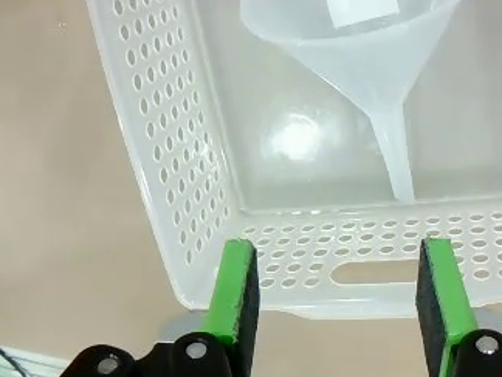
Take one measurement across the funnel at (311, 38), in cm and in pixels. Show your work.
Physical span ~ 10.1 cm
Opposite edges: (240, 17), (421, 70)
Span in the image = sqrt((421 - 240)**2 + (70 - 17)**2) = 189 px
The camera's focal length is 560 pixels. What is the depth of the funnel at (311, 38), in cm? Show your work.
Distance from the camera = focal length * physical span / span in the image = 560 * 10.1 / 189 = 29.9 cm
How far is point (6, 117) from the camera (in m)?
0.355
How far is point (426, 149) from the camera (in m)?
0.302
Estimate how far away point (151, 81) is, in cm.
26.3
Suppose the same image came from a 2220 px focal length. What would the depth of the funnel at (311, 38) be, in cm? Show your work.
Distance from the camera = focal length * physical span / span in the image = 2220 * 10.1 / 189 = 118.6 cm
